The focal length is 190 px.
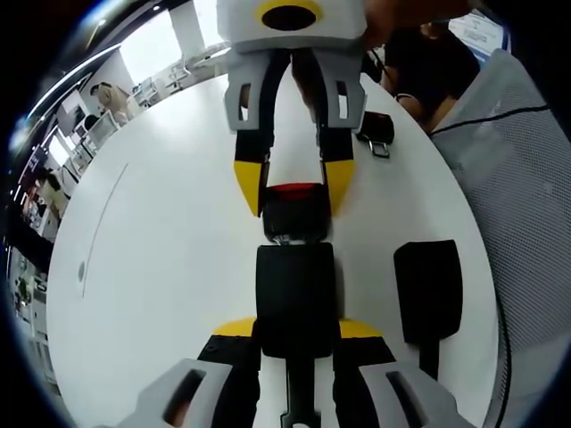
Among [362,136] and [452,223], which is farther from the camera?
[362,136]

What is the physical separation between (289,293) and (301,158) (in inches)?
5.72

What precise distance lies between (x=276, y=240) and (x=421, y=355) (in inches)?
5.94

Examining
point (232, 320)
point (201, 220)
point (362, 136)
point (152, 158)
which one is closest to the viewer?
point (232, 320)

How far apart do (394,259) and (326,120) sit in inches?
4.48

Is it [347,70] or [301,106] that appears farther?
[301,106]

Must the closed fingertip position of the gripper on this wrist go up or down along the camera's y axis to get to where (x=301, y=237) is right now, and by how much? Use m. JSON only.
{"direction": "up", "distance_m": 0.050}

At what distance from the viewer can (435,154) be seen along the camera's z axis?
19.2cm

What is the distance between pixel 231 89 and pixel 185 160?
6.31 inches

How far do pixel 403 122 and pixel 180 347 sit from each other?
1.294ft

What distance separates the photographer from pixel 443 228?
0.146m

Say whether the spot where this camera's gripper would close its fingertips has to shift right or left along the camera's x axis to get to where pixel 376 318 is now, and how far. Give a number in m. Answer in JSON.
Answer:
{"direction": "right", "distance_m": 0.057}

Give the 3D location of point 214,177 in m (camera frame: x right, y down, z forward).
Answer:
(-0.091, -0.056, 0.198)

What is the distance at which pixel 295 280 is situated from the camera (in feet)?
0.381

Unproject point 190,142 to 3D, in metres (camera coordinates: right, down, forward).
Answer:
(-0.164, -0.134, 0.245)

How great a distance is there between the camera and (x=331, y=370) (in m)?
0.105

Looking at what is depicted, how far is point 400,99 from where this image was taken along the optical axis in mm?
447

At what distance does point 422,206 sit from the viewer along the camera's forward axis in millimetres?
159

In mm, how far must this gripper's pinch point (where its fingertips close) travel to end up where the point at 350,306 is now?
39

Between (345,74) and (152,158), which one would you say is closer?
(345,74)

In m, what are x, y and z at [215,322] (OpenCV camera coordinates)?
(-0.063, 0.076, 0.128)

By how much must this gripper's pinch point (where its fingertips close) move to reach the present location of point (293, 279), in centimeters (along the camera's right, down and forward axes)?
(-0.4, -2.5, 0.1)

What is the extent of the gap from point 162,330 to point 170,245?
86 millimetres

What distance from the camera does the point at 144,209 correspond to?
0.191m

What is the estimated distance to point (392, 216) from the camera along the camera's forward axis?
157mm

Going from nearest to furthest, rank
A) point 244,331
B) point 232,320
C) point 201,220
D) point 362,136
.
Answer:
point 244,331
point 232,320
point 201,220
point 362,136

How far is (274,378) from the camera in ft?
0.347
